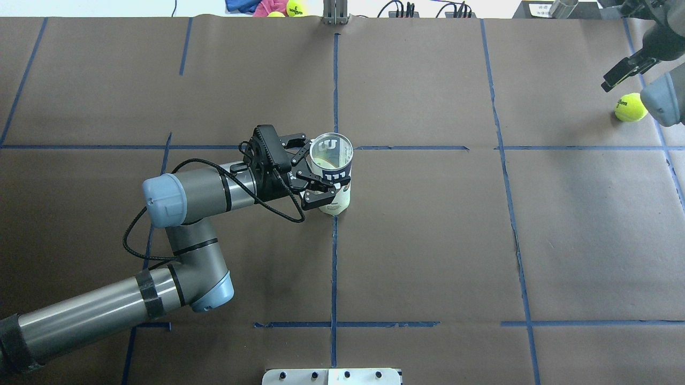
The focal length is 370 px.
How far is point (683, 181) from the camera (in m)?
0.871
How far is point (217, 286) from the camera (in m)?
0.625
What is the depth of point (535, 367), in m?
0.731
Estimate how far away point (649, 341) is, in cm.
75.6
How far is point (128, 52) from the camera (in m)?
0.987
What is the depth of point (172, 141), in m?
0.898
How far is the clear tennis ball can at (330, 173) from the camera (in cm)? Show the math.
Edges: (311, 173), (350, 173)
True size ≈ 7.0 cm
Apparent size = 350 - 311 = 39 px
Distance = focal length · true size / apparent size = 370 · 7.0 / 39 = 66.4 cm
